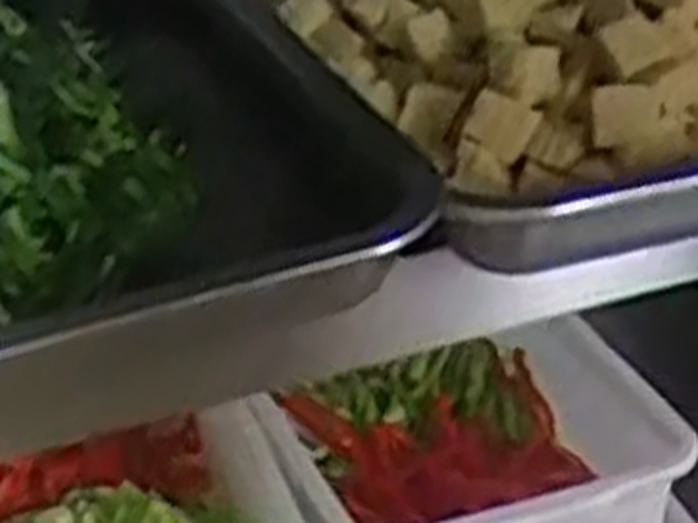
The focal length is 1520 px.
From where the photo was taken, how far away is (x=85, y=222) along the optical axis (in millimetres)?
546

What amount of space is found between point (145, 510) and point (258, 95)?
0.206 m

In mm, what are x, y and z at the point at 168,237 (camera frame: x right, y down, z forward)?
(-65, -9, 543)

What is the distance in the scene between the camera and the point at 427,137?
1.933 ft

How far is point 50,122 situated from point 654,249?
241 mm

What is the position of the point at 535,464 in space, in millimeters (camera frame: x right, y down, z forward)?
(93, 102, 774)

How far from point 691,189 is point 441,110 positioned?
0.314 ft

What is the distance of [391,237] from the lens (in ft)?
1.676

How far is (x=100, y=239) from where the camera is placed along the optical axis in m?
0.541

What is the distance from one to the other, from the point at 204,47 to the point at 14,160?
0.520ft

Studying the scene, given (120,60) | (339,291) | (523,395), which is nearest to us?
(339,291)

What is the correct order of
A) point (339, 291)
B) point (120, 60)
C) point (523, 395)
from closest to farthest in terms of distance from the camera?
1. point (339, 291)
2. point (120, 60)
3. point (523, 395)

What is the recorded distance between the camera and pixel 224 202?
0.579 meters

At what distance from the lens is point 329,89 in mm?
576

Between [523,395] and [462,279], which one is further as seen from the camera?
[523,395]

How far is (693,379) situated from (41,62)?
0.353 m

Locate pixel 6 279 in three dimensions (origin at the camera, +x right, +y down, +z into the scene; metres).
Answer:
(-0.117, 0.006, 0.513)

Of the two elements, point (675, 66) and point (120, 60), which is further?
point (120, 60)

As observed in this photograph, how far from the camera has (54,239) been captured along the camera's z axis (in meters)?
0.547

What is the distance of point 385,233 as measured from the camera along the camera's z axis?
51.2cm

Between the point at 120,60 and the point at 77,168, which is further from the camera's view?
the point at 120,60

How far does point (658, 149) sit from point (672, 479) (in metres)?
0.195

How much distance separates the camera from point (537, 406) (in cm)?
83.1
